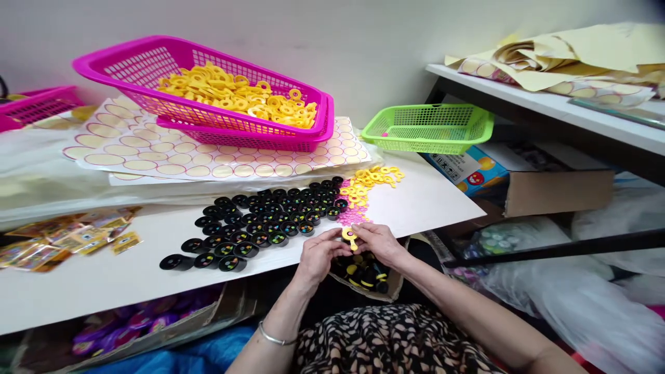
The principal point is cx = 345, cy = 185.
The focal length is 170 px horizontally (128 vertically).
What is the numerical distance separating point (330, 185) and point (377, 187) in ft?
0.462

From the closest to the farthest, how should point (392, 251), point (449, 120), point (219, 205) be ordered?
1. point (392, 251)
2. point (219, 205)
3. point (449, 120)

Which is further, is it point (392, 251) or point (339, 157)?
point (339, 157)

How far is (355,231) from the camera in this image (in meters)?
0.320

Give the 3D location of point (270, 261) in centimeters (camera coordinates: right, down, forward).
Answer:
(-14.7, 19.9, 32.5)

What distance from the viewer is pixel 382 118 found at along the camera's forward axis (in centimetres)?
63.7

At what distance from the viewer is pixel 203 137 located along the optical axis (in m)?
0.360

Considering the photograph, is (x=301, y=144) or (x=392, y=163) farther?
(x=392, y=163)

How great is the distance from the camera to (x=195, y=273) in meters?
0.301

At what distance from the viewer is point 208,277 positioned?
11.83 inches

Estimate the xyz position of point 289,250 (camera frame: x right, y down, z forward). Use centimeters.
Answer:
(-11.4, 17.8, 33.9)

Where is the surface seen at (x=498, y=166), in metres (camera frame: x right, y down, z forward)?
(0.431, -0.072, 0.464)

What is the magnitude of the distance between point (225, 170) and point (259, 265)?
0.271 metres

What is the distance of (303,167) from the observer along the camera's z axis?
15.62 inches

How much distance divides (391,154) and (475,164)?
0.863ft

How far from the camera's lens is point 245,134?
340mm

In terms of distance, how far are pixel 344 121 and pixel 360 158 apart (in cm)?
20.2

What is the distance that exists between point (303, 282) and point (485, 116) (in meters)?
0.677

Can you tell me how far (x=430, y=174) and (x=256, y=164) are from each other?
0.505 meters

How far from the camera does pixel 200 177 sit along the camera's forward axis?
1.147ft

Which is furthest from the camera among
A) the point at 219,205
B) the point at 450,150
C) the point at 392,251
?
the point at 450,150

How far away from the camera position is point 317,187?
1.378ft

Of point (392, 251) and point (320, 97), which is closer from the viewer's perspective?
point (392, 251)
